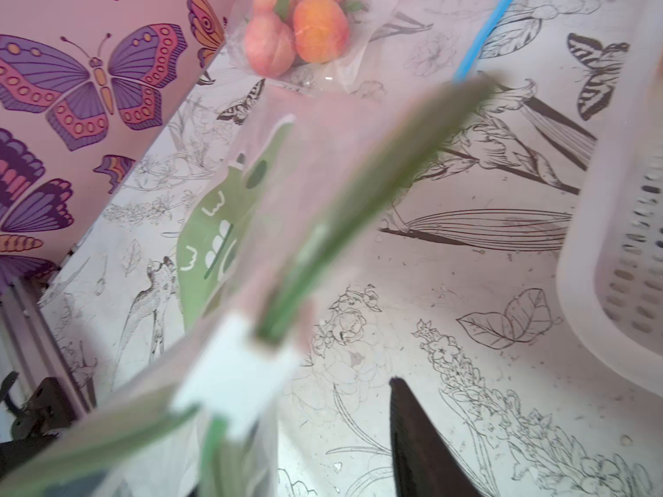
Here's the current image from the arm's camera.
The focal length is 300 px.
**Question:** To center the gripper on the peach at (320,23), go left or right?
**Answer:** Left.

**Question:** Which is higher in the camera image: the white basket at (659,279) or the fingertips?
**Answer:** The white basket at (659,279).

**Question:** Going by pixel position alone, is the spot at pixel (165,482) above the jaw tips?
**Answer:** No.

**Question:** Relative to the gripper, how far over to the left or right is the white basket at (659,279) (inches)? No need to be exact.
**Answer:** Right: 9 in.

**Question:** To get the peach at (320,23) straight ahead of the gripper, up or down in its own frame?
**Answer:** Up.

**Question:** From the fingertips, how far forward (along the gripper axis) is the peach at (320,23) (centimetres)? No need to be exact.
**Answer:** 35 cm.

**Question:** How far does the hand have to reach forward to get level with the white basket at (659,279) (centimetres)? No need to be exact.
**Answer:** 11 cm.

